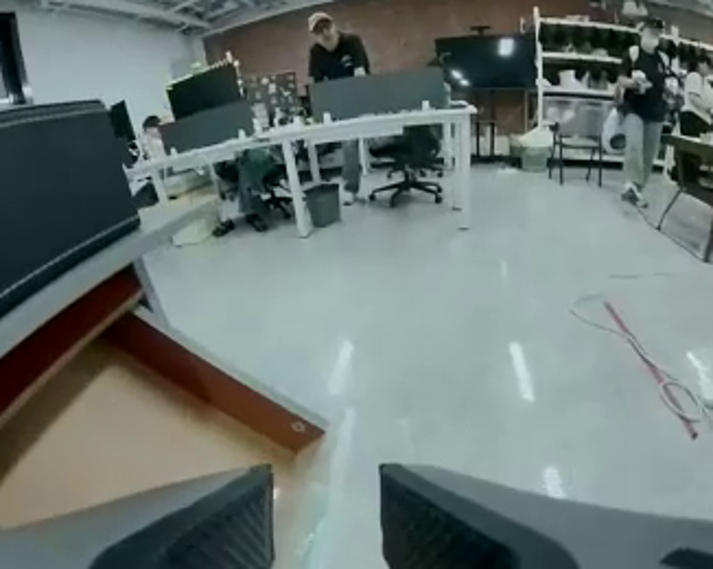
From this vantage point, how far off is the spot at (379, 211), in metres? Roughly 2.824 m from the viewpoint.
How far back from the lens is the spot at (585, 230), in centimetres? Around 194.3 cm.
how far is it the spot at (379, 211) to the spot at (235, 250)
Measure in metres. approx 1.256 m
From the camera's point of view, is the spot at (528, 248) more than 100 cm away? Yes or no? yes
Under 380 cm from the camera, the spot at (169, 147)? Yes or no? yes
